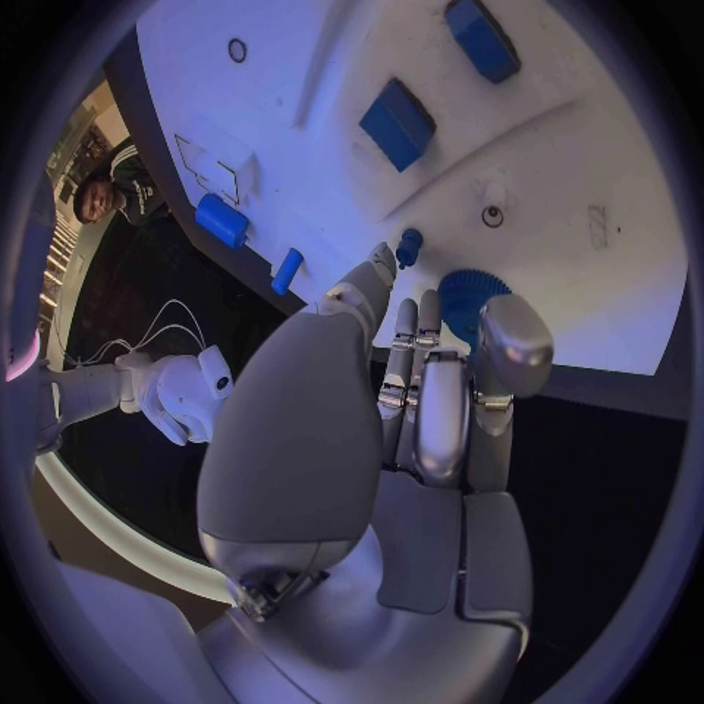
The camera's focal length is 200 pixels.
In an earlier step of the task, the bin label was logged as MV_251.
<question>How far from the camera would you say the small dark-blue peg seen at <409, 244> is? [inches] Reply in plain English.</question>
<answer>It's about 4.4 inches away.</answer>
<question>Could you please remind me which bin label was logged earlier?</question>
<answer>MV_251</answer>
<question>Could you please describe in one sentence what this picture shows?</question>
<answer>A grey robotic hand reaches toward a white surface with several blue objects on it, while a person looks on from the left side.</answer>
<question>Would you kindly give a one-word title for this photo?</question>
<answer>Robotics</answer>
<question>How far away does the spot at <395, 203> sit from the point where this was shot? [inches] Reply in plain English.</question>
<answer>3.8 inches.</answer>
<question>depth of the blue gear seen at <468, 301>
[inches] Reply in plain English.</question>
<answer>Its depth is about 4.7 inches.</answer>
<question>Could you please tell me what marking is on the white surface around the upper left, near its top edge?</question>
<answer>There is a small dark ring-shaped outline on the surface there.</answer>
